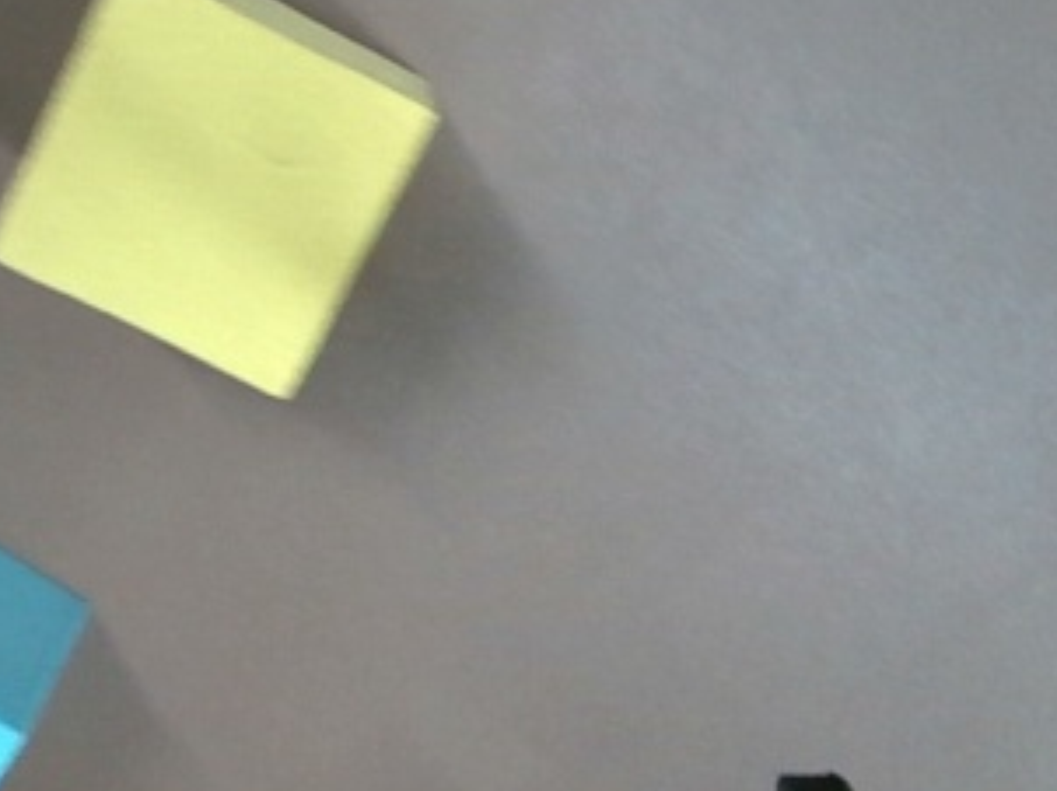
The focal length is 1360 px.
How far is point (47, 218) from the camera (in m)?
0.240
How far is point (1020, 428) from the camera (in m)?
0.318
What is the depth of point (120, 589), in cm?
32.3
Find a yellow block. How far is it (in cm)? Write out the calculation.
Pixel: (218, 166)
Edge pixels: (58, 90), (367, 245)
Size in the image = √((367 - 58)² + (245 - 90)²) = 346 px
Actual size ≈ 6.0 cm
Distance from the camera = focal length × actual size / size in the image = 1360 × 6.0 / 346 = 23.6 cm
